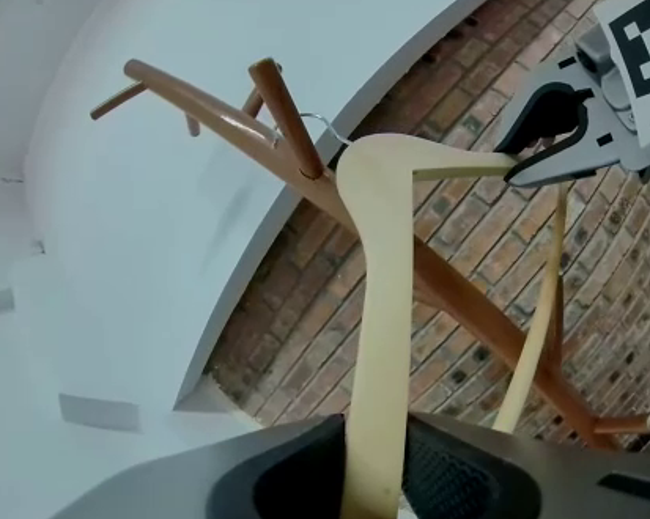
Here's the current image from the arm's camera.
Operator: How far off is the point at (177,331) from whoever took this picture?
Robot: 475 mm.
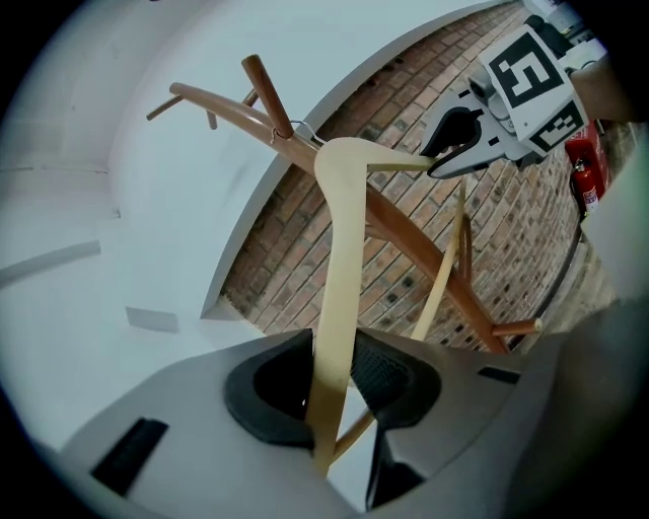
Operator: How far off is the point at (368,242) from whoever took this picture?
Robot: 462 mm.
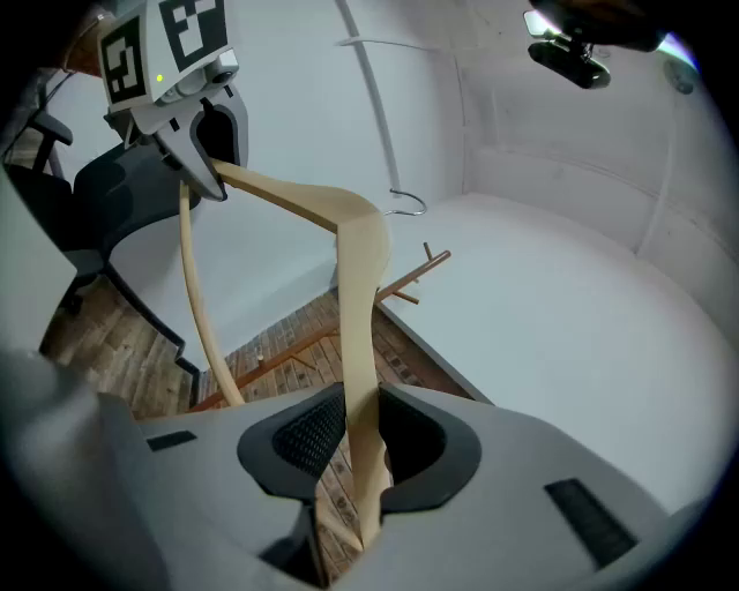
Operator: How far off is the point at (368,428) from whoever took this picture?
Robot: 93 mm.
